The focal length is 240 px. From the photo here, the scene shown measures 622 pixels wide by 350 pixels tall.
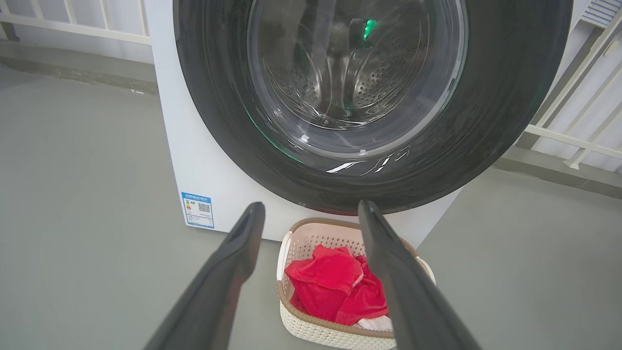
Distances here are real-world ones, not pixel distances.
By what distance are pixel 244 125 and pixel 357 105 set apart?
0.196m

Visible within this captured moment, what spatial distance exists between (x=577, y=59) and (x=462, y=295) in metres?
1.327

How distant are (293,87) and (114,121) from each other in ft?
2.837

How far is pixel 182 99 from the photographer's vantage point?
0.388m

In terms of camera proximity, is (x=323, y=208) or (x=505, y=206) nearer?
(x=323, y=208)

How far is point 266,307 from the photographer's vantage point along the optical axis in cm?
47.5

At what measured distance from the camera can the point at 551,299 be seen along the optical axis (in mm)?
612

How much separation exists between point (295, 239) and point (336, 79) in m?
0.320

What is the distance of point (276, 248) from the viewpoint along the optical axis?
58.8cm

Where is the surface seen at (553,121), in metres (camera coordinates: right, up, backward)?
(1.298, 0.269, -1.233)

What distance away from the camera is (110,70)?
105.0cm

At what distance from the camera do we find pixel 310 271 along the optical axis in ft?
1.420

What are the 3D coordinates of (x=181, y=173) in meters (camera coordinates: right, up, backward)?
(-0.260, -0.005, -0.478)

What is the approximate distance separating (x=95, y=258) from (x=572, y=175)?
6.434 ft

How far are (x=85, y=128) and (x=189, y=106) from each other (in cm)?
74.9

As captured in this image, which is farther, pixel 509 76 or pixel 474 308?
pixel 474 308

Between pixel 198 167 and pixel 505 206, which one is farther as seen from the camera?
pixel 505 206

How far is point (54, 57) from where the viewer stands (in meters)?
1.060

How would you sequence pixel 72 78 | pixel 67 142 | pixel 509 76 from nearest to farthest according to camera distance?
pixel 509 76
pixel 67 142
pixel 72 78

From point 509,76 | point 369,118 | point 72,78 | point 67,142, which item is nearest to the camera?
point 509,76

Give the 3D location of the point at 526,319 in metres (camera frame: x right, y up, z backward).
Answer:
(0.519, -0.356, -0.552)

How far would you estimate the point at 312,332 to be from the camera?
1.247ft

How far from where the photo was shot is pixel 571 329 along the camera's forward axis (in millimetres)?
548
